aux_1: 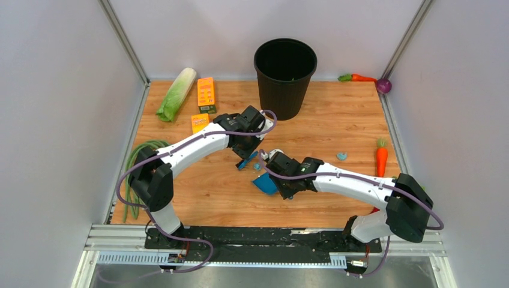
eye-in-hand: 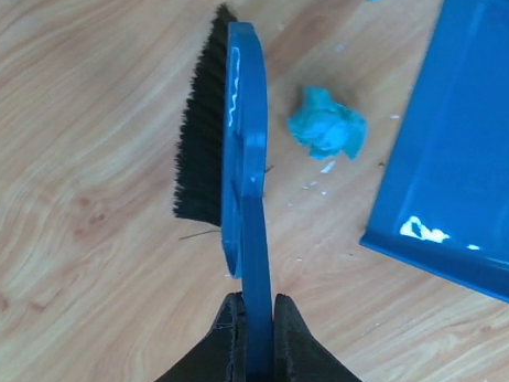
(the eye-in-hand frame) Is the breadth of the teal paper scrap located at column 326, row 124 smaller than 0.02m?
no

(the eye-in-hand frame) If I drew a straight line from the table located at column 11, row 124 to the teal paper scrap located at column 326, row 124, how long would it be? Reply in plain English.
The table located at column 11, row 124 and the teal paper scrap located at column 326, row 124 sit about 0.150m from each other.

